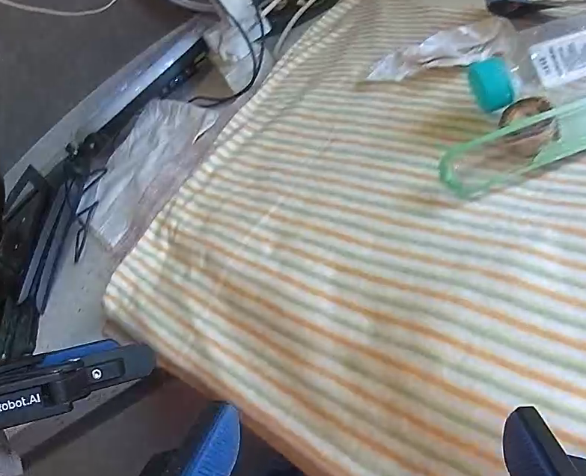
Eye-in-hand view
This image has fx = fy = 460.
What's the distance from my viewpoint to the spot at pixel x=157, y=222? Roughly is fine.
It's roughly 370 mm from the lens.

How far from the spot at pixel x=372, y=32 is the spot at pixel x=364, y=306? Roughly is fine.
About 298 mm apart.

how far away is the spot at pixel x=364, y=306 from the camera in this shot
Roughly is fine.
Estimated at 230 mm.

